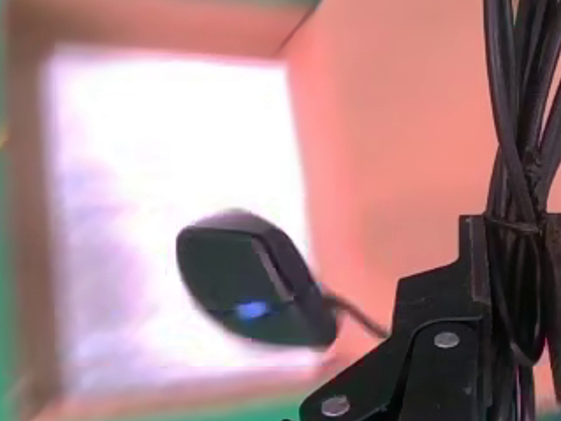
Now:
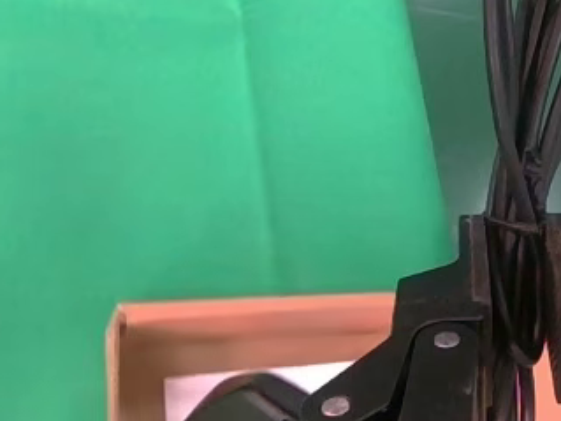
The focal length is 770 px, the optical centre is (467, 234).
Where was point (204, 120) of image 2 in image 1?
out of view
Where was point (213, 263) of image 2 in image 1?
out of view
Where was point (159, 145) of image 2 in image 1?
out of view
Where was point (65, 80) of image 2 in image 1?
out of view
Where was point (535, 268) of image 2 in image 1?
on the gripper
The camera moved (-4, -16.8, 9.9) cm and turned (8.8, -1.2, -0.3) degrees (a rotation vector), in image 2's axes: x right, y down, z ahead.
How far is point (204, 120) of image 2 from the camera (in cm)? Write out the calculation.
Same point in image 1: out of view, so can't triangulate
Depth by eye ≈ 42.6 cm
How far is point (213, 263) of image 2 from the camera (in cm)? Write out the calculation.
Same point in image 1: out of view, so can't triangulate
Depth by eye ≈ 40.2 cm
